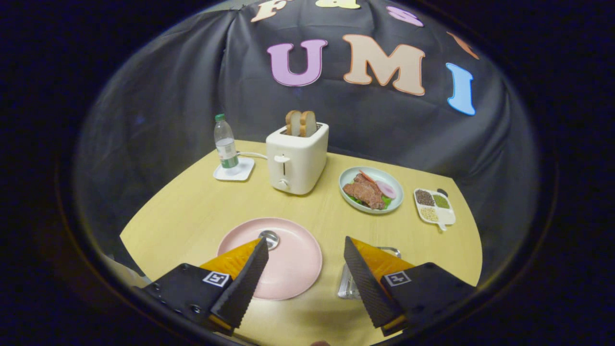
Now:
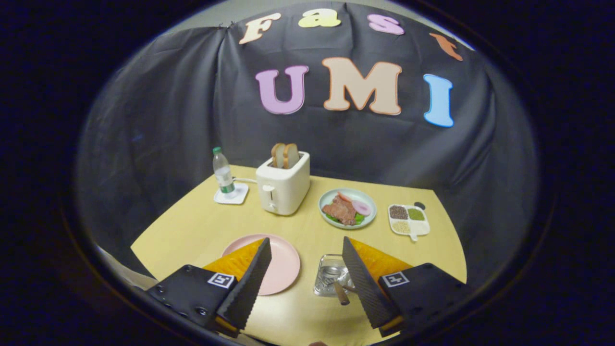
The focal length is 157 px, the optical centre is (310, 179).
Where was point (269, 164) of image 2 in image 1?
[282, 132]
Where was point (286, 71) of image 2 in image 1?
[302, 44]
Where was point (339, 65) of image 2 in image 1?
[361, 41]
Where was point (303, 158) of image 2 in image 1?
[321, 129]
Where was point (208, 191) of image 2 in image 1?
[208, 168]
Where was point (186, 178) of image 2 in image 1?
[184, 154]
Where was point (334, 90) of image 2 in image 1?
[355, 63]
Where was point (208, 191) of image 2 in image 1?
[208, 167]
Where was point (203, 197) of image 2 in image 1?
[202, 174]
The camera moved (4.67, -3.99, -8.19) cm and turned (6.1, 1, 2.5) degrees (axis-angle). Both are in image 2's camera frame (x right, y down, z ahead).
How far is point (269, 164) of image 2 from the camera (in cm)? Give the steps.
Match in image 1: (282, 132)
Lens distortion: too large to triangulate
Depth: about 51.4 cm
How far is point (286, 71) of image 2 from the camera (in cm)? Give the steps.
Match in image 1: (302, 44)
Lens distortion: too large to triangulate
Depth: about 58.2 cm
